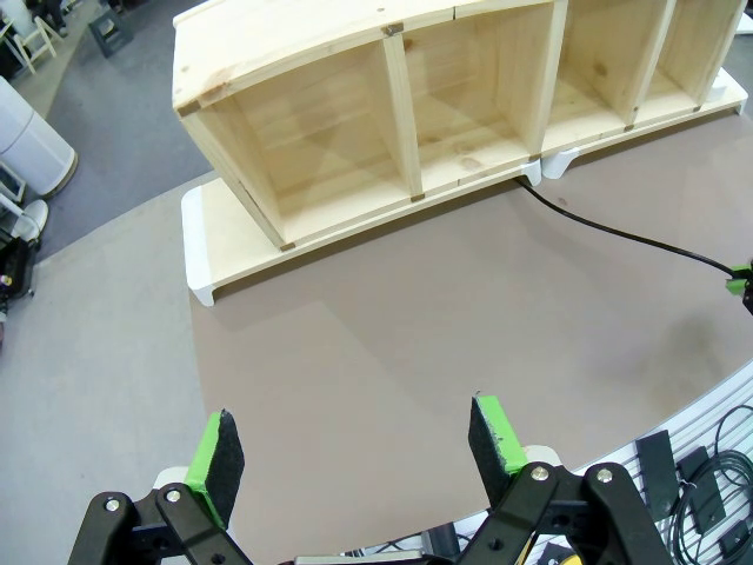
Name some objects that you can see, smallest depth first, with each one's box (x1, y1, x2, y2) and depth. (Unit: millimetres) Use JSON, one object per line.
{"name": "wooden cubby shelf", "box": [173, 0, 747, 304], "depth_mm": 635}
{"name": "white cylindrical bin", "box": [0, 78, 76, 195], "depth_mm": 1707}
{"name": "gray step stool", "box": [88, 6, 133, 58], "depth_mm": 2468}

